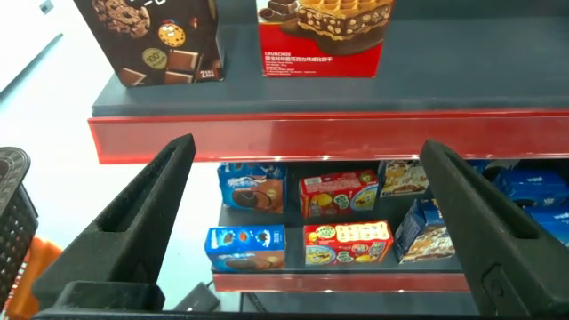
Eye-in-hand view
Query: Measure the cookie box @ 244,248 for me, longest side.
Result: My estimate is 13.4 cm.
Query: Can you measure the cookie box @ 244,248 to the blue box @ 252,181?
Result: 13.3 cm or so.
Query: Please tell me whether the cookie box @ 244,248 or the blue box @ 252,181 is farther from the camera.
Result: I think the blue box.
